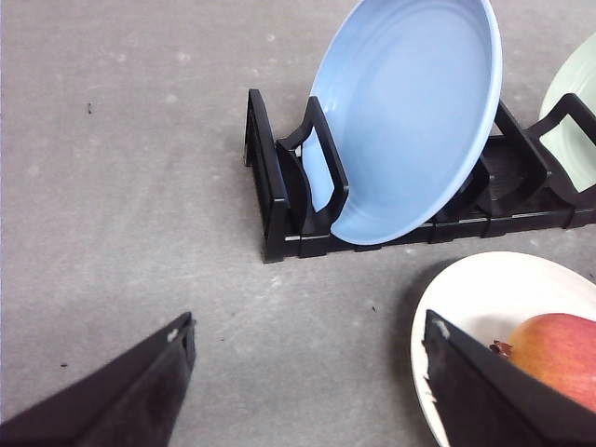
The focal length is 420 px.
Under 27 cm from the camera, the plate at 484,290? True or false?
False
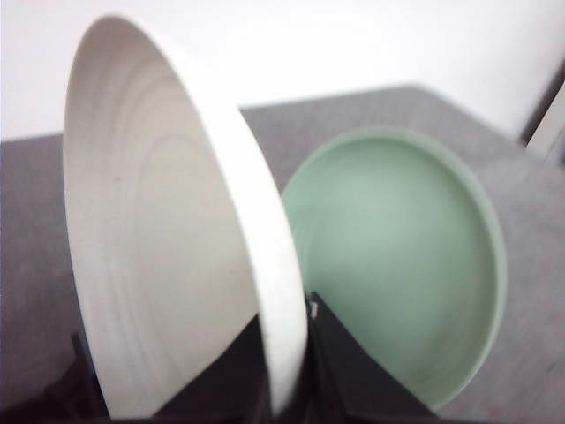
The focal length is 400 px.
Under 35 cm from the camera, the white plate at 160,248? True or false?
True
